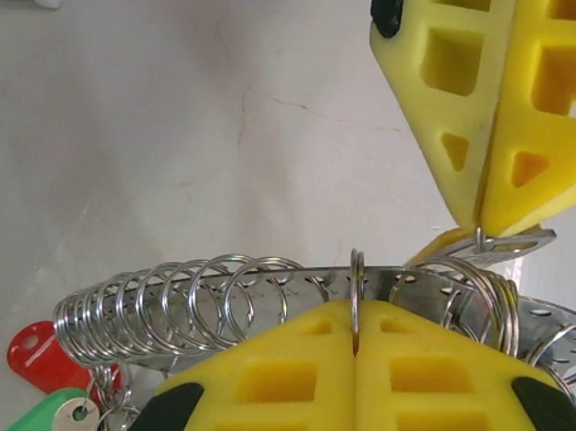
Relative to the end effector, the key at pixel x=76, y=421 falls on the left.
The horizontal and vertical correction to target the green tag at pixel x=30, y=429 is 5 inches left and 4 inches down.
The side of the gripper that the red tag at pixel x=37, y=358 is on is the left.
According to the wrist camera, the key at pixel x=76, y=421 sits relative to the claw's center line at 4 inches down.
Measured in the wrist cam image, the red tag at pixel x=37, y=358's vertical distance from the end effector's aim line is 4 inches down.
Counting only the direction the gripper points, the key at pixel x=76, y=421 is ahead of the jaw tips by 2 inches.
